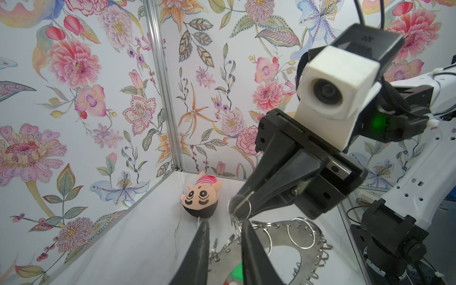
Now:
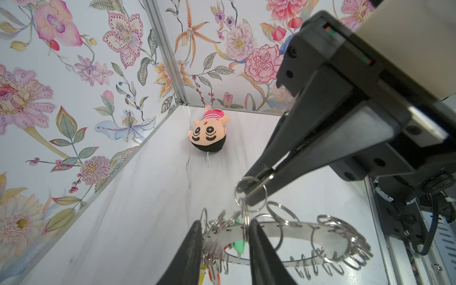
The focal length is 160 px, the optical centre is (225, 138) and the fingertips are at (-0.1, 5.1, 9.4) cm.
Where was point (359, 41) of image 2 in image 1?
[296, 122]
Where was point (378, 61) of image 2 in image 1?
[306, 131]
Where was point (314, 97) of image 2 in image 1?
[274, 147]
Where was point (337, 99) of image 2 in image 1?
[287, 147]
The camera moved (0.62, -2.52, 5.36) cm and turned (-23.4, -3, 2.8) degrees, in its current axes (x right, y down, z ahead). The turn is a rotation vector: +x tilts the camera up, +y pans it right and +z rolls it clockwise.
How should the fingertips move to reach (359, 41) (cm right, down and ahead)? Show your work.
Match in image 1: (296, 122)
Lens distortion: small
Corrected for the turn = (296, 122) rotated by (23.4, 3, -2.8) degrees = (315, 43)
Disparity in x = 315 - 359 = -44 px
Pixels from centre = 315 - 225 = 90 px
Depth = (focal length * move right - pixels from centre * move ahead) / disparity = (160 * 0.62 - 90 * 5.36) / (-44) = (99.2 - 482.4) / (-44) = -383.2 / (-44) = 8.7 cm
Right of the camera: about 7.3 cm
Down from the camera: about -4.9 cm
Offset = (right, down, depth) - fingertips = (7.3, -4.9, 8.7) - (-0.1, 5.1, 9.4) = (7.4, -10.0, -0.7) cm
Between the fingers? no
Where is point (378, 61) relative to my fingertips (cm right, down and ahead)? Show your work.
Match in image 1: (306, 131)
Lens distortion: small
Corrected for the turn = (306, 131) rotated by (23.4, 3, -2.8) degrees = (325, 54)
Disparity in x = 325 - 378 = -53 px
Pixels from centre = 325 - 225 = 100 px
Depth = (focal length * move right - pixels from centre * move ahead) / disparity = (160 * 0.62 - 100 * 5.36) / (-53) = (99.2 - 536) / (-53) = -436.8 / (-53) = 8.2 cm
Right of the camera: about 7.9 cm
Down from the camera: about -3.7 cm
Offset = (right, down, depth) - fingertips = (7.9, -3.7, 8.2) - (-0.1, 5.1, 9.4) = (8.0, -8.8, -1.2) cm
Between the fingers? no
